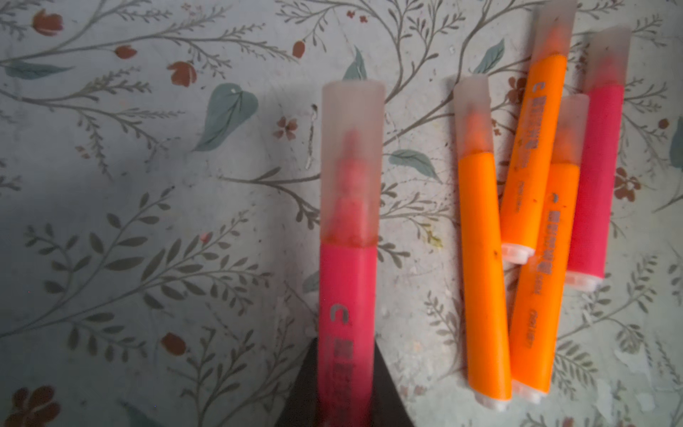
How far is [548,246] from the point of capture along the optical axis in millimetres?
106

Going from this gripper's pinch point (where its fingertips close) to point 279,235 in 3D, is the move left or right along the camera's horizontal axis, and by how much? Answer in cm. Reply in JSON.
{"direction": "left", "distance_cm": 2.6}

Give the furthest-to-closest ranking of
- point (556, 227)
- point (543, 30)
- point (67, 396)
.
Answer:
point (543, 30) → point (556, 227) → point (67, 396)

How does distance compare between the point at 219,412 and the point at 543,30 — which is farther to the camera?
the point at 543,30

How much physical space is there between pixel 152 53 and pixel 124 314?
0.102 metres

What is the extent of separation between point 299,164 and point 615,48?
177 mm

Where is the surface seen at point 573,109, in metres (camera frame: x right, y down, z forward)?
(0.114, -0.048, 0.118)

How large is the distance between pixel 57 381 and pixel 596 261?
21.9 centimetres

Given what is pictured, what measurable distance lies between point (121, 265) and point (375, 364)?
0.100 metres

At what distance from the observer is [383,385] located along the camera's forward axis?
2.46 inches

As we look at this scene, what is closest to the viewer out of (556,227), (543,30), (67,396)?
(67,396)

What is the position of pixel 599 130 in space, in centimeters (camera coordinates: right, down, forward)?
(12.9, -3.9, 12.0)

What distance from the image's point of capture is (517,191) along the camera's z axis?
0.110m

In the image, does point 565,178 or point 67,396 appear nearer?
point 67,396

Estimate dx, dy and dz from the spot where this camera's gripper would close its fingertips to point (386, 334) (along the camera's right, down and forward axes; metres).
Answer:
(0.020, -0.002, 0.009)

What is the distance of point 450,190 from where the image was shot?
0.380 feet

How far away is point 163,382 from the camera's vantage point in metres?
0.090

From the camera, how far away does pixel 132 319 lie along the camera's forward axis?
9.1 cm

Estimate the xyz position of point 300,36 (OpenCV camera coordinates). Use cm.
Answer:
(-2.0, -7.9, 11.5)

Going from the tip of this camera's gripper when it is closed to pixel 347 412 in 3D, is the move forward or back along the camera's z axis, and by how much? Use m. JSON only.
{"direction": "back", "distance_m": 0.035}

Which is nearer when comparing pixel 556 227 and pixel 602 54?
pixel 556 227

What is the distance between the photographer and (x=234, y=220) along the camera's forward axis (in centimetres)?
10.1

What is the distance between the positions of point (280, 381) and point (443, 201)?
10.1cm

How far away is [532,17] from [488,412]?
194 mm

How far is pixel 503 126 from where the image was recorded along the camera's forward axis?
0.413ft

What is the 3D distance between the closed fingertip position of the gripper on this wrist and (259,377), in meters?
0.033

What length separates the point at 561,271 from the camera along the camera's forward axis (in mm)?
104
